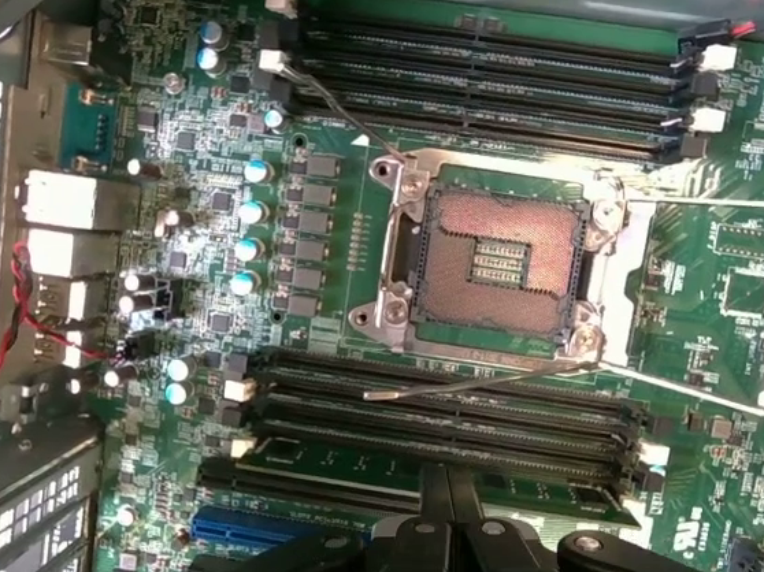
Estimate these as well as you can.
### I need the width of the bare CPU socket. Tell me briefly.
5.8 centimetres or so.

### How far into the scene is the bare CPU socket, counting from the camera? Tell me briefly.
The depth is 20.1 centimetres.

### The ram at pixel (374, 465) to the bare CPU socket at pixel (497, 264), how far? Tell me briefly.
About 8.6 centimetres, straight-line.

